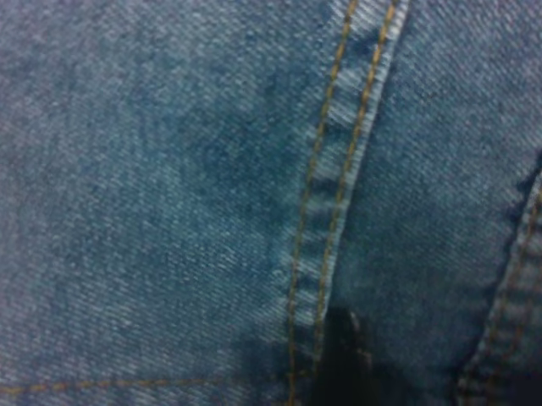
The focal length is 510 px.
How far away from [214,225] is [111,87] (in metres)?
0.038

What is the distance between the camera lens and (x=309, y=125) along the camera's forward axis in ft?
0.370

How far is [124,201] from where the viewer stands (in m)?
0.114

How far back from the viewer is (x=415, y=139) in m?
0.113

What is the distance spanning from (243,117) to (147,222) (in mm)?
32

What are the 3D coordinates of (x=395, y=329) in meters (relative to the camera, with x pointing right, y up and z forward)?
(0.030, -0.028, 0.120)

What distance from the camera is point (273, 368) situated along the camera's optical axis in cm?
11.9

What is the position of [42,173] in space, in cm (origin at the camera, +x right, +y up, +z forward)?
(-4.9, 0.7, 11.4)

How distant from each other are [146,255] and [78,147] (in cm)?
2.8

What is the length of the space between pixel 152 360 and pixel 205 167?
0.046 m

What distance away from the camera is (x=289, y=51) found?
112 mm

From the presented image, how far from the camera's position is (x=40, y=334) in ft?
0.381

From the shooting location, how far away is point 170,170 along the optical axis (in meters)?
0.114

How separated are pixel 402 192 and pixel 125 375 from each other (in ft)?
0.244

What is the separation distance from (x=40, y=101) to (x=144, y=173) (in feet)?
0.089

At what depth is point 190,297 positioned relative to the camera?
0.381ft

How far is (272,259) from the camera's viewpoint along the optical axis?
11.5cm

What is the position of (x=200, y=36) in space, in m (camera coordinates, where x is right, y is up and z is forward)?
(-0.014, 0.037, 0.112)
